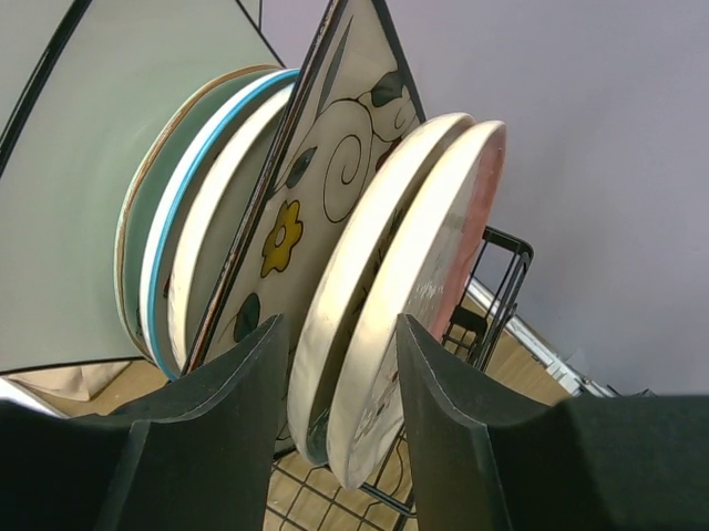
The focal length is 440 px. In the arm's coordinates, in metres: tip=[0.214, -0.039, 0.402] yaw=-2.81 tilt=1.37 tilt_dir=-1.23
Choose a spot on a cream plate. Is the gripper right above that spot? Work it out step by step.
Cream plate: at (217, 209)
Going straight down, the gripper lands at: (343, 337)
Error right in the picture ≈ -0.049 m
Error up in the picture ≈ 0.050 m
Picture right, in the arm's axes = (cos(yaw), sin(yaw)) = (cos(-2.81), sin(-2.81)) = (-0.946, -0.326)
Picture up, in the arm's axes = (-sin(yaw), cos(yaw)) = (0.326, -0.946)
Move = error right * picture right + error up * picture up = -0.049 * (-0.946, -0.326) + 0.050 * (0.326, -0.946) = (0.063, -0.031) m
Target = tip + move = (0.214, -0.039) + (0.063, -0.031) = (0.277, -0.070) m
Length of the move = sqrt(0.063^2 + (-0.031)^2) = 0.070 m
Lined up (within 0.02 m)? 0.070 >= 0.02, so no
